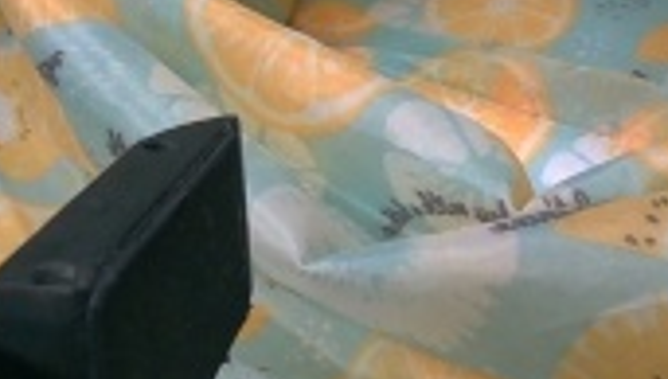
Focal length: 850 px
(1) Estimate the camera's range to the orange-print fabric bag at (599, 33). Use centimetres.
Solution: The camera is 24.7 centimetres from the orange-print fabric bag at (599, 33).
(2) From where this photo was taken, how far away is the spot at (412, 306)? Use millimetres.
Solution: Roughly 130 millimetres.
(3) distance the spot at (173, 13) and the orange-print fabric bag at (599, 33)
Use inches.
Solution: Just about 5.1 inches.
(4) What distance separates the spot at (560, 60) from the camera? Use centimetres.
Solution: Maybe 24.3 centimetres.
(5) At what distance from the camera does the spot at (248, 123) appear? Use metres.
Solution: Roughly 0.174 metres from the viewpoint.
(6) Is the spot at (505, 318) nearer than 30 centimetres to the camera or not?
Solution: Yep
